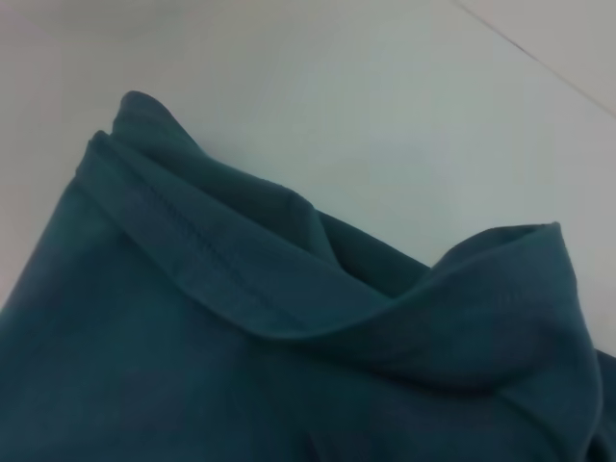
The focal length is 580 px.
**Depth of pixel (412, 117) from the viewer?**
12.1 inches

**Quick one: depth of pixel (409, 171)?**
11.4 inches

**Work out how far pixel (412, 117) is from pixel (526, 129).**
2.5 inches

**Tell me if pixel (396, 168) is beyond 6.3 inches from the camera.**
yes

